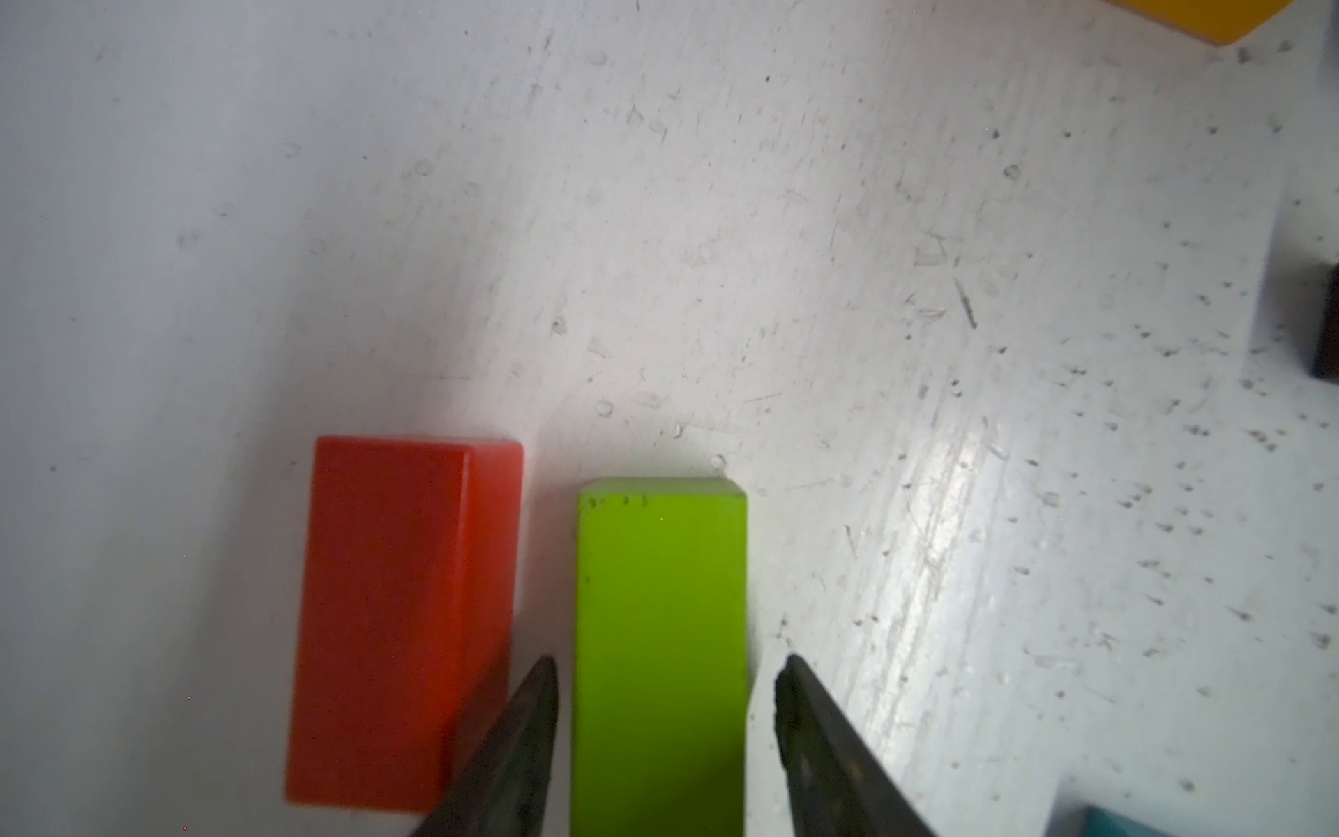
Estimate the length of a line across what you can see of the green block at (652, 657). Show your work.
True span: about 2.9 cm
Edge pixels: (575, 657), (746, 659)
Span in the image = sqrt((746 - 575)^2 + (659 - 657)^2) = 171 px
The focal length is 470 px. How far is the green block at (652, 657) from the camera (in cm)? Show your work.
Distance from the camera = focal length * true span / span in the image = 470 * 2.9 / 171 = 8.0 cm
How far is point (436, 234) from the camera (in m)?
0.115
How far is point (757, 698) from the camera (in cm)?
10.7
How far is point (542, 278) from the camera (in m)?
0.113
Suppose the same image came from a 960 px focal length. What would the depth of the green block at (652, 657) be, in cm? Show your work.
Distance from the camera = focal length * true span / span in the image = 960 * 2.9 / 171 = 16.3 cm
